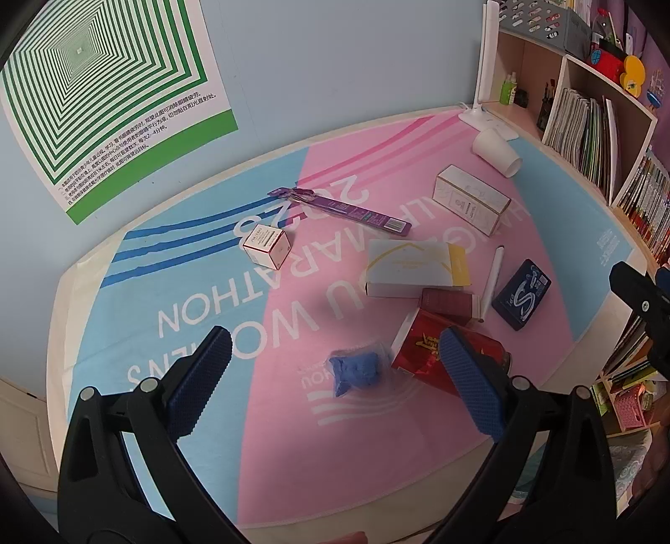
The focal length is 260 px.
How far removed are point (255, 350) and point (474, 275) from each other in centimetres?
28.9

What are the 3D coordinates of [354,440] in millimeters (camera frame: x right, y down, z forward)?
(19, 179, 216)

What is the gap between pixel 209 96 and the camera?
0.385 m

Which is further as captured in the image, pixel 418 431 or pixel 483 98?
pixel 483 98

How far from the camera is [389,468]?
19.3cm

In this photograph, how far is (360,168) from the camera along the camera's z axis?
1.469 ft

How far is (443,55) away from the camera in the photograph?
47.4 cm

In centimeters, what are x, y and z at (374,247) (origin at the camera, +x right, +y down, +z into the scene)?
(4.5, -1.7, 30.1)

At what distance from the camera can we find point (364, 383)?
23.5 centimetres

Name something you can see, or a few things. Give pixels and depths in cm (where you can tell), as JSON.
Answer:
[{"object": "crumpled blue wad", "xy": [355, 370], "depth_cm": 23.9}, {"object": "green-striped poster", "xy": [96, 83]}, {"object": "small cube box", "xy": [268, 246], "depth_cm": 31.5}, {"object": "purple strip", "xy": [338, 205], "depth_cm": 38.7}]

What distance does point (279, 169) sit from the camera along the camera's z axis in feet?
1.567

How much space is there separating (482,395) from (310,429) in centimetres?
21.9

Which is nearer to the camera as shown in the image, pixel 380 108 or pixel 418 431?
pixel 418 431

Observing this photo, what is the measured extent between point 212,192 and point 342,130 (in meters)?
0.320

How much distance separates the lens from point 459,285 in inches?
10.33

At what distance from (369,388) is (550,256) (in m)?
0.332

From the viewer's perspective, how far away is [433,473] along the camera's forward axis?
181 millimetres

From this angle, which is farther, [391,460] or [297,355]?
[297,355]
